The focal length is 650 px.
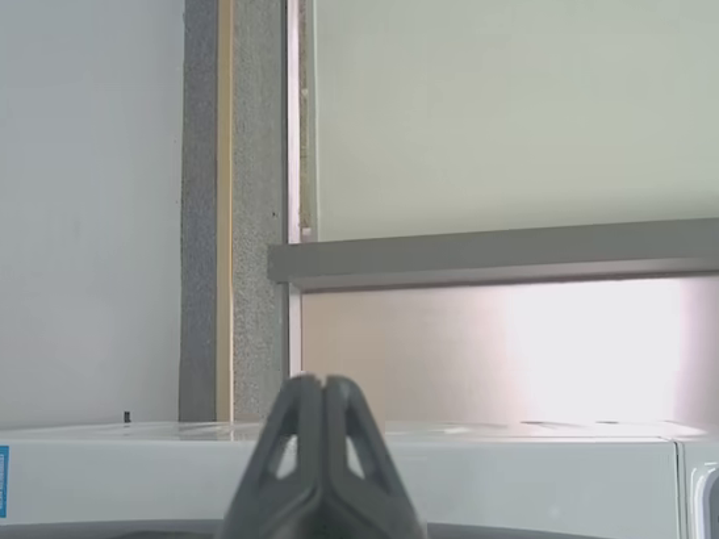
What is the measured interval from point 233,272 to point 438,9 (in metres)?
0.72

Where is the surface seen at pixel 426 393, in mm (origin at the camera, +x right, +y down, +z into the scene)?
(131, 244, 1236)

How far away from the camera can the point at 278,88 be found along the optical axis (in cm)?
137.2

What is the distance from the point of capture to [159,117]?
119.8cm

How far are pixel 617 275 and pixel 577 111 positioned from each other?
0.34 m

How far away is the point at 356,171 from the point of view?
139.5 centimetres

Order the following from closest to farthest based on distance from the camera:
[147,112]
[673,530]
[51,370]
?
[673,530], [51,370], [147,112]

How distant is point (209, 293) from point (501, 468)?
0.86m

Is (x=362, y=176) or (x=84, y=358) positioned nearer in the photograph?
(x=84, y=358)

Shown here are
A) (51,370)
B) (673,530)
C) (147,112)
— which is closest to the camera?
(673,530)

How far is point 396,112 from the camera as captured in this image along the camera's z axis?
4.594 ft

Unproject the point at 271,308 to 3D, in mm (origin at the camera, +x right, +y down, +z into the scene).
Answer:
(-176, 79, 1277)

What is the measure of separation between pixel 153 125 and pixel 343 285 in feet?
1.55

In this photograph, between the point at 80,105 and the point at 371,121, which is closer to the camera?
the point at 80,105

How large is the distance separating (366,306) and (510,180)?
0.39 m

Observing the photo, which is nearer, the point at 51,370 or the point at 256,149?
the point at 51,370

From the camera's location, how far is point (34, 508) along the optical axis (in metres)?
0.54

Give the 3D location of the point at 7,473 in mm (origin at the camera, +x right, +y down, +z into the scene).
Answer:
(-317, 184, 549)

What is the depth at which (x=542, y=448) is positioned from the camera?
0.46 meters

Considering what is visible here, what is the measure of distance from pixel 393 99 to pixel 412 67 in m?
0.08

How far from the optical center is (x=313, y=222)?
138.7 centimetres

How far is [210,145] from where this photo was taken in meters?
1.29

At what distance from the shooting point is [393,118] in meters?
1.40
